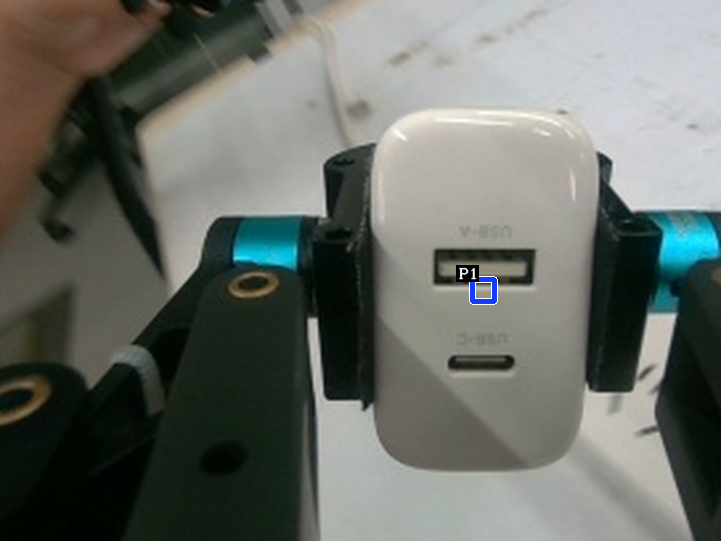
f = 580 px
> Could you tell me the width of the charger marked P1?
3.3 cm.
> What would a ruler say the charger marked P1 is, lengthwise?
5.9 cm.
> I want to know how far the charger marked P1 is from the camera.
9.0 cm.
